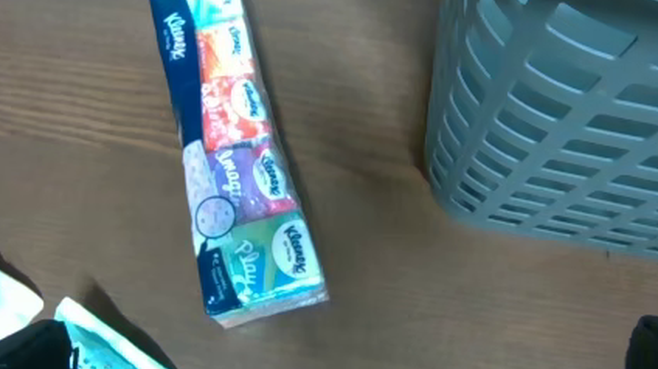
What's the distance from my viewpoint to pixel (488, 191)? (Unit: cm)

30.8

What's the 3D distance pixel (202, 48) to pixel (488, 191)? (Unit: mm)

222

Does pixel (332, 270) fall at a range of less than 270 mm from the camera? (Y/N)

N

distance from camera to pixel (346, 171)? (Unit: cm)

39.8

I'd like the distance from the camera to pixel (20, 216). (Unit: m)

0.366

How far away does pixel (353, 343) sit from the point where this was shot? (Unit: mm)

344

